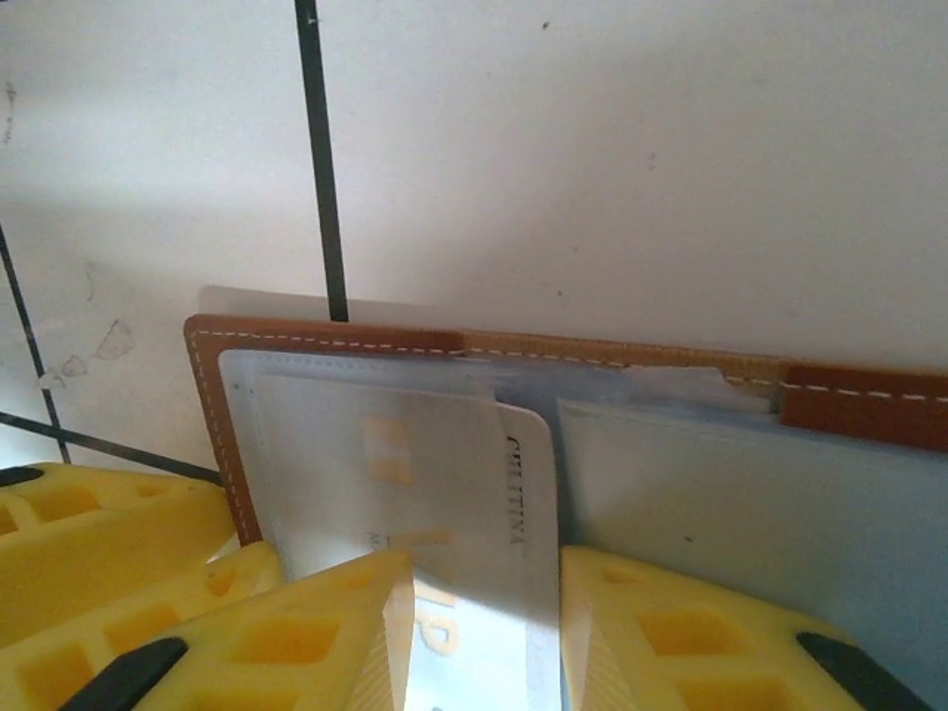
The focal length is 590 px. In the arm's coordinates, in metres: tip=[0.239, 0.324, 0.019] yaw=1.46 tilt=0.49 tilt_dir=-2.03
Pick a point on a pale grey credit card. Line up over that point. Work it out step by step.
Pale grey credit card: pixel (474, 489)
Where the gripper would land: (490, 572)
Error right in the image ~ -0.004 m
Error up in the image ~ 0.015 m
Image right, in the arm's axes = (cos(yaw), sin(yaw)) = (cos(1.46), sin(1.46)) = (0.111, 0.994)
Image up, in the arm's axes = (-sin(yaw), cos(yaw)) = (-0.994, 0.111)
Move = error right * image right + error up * image up = -0.004 * (0.111, 0.994) + 0.015 * (-0.994, 0.111) = (-0.015, -0.002) m
Goal = tip + move = (0.239, 0.324) + (-0.015, -0.002) = (0.224, 0.322) m
Length of the move = sqrt((-0.015)**2 + (-0.002)**2) = 0.015 m
Already lined up (within 0.02 m)? 0.015 < 0.02, so yes
